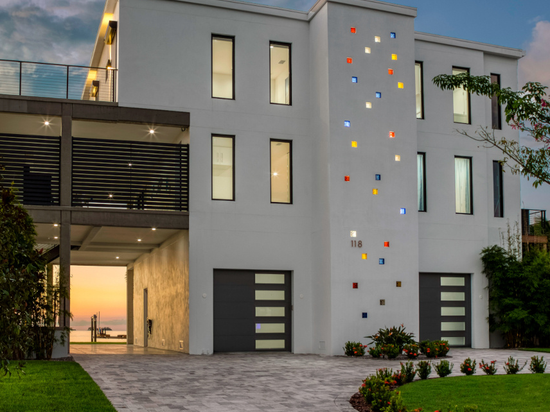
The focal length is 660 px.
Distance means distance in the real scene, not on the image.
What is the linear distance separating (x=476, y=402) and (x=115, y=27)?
44.3 ft

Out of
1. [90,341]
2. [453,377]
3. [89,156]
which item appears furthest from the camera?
[90,341]

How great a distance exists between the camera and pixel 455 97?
64.1 ft

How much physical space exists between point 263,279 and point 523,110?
9.52 meters

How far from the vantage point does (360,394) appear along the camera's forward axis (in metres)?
9.39

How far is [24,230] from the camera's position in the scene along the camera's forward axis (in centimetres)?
788

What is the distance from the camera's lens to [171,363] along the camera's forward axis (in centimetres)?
1405

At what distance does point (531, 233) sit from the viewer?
2212 centimetres

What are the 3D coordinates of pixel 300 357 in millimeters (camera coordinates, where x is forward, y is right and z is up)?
(15995, 616, -3668)

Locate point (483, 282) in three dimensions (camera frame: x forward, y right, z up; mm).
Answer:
(19046, 6034, -2222)

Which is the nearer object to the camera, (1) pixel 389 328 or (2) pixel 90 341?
(1) pixel 389 328

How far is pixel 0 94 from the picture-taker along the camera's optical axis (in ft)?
51.0

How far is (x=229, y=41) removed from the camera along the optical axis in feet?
57.8

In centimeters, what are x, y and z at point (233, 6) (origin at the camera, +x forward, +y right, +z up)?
(1749, -110, 530)

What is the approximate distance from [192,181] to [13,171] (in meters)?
4.24

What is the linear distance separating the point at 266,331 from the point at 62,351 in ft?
16.9

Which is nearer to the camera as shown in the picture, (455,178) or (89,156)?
(89,156)

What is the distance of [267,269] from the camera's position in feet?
56.6

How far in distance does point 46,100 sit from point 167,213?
3923 mm

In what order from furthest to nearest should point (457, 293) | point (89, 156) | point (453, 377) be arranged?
point (457, 293), point (89, 156), point (453, 377)

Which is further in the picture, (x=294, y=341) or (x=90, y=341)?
(x=90, y=341)

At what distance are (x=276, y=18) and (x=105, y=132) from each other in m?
5.74

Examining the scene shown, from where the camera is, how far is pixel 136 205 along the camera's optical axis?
16321 mm
